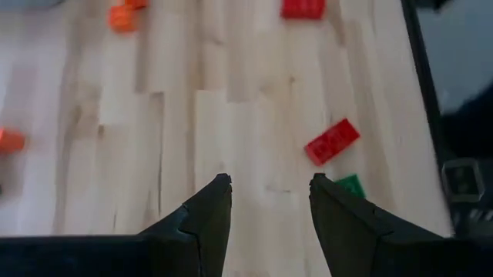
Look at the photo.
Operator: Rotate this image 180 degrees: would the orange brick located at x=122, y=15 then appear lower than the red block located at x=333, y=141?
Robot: Yes.
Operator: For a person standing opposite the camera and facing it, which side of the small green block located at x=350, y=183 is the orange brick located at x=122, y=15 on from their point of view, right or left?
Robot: Right.
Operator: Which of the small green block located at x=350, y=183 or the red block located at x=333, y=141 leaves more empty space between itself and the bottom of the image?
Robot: The red block.
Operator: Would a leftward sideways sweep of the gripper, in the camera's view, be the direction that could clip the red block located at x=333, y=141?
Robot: No.
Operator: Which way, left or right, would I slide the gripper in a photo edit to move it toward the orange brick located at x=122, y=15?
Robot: Left.
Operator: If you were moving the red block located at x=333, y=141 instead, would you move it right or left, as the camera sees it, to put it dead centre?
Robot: Left.
